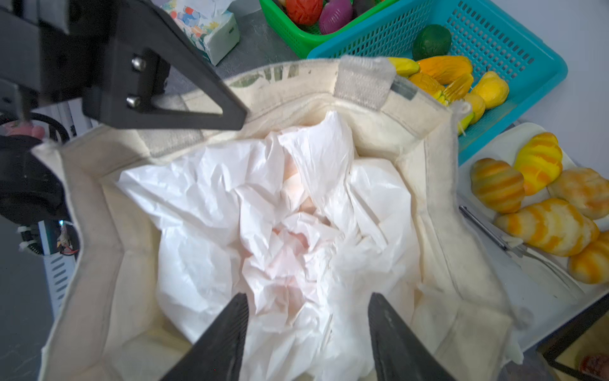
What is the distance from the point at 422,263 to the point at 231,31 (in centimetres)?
51.7

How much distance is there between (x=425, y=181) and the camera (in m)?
0.153

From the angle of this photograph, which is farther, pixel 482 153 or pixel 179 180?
pixel 482 153

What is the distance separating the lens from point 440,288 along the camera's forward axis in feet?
0.478

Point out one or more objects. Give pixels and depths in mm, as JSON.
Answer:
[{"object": "white plastic carrier bag", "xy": [231, 197], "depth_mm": 157}]

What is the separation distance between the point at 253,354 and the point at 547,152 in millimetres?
519

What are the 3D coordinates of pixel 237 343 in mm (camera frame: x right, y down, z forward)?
(-23, 49, 69)

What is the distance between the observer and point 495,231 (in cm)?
33.4

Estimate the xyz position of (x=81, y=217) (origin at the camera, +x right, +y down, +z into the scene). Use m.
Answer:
(-0.131, 0.018, 0.123)

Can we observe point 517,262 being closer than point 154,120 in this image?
No

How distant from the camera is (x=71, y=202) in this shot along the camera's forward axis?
0.401 ft

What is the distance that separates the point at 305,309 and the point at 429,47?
0.489 metres

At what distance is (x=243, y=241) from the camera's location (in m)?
0.170

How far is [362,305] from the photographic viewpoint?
0.162 m

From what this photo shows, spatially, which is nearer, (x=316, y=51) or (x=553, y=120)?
(x=316, y=51)

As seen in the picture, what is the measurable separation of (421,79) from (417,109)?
1.016ft

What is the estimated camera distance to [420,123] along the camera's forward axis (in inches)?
5.97

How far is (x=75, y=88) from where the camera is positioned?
117 mm
